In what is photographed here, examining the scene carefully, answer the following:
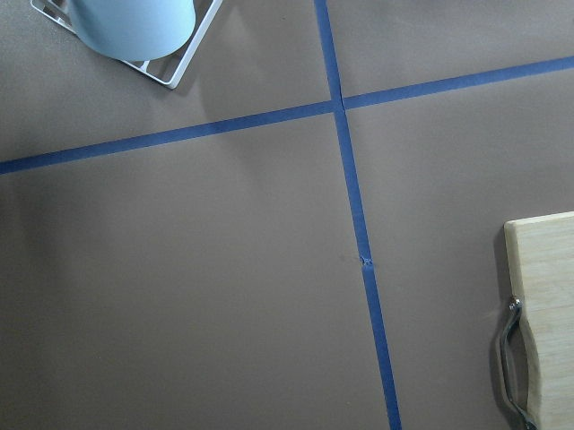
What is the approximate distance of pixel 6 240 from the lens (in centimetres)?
34.6

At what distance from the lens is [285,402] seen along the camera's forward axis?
350 mm

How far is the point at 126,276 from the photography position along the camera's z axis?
1.137 feet

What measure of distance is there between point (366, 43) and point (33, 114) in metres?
0.279

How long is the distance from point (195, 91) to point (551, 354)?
35.5cm

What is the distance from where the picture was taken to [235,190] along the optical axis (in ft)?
1.129

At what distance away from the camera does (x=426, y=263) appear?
0.345m

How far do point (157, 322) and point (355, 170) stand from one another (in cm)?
20.7

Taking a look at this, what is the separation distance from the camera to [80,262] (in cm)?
34.7

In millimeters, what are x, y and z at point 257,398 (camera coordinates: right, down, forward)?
(-25, 152, 350)

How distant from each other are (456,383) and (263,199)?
0.731 feet

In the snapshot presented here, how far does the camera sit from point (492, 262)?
34.3 cm

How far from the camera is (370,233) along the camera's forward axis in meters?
0.345

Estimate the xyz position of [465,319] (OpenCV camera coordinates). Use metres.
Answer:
(0.148, 0.084, 0.345)

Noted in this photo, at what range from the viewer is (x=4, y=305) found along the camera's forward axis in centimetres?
34.8

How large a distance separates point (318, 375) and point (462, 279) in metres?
0.144

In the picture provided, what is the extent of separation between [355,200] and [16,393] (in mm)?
329

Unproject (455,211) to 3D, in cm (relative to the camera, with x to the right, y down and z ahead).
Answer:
(13.8, -0.5, 34.3)
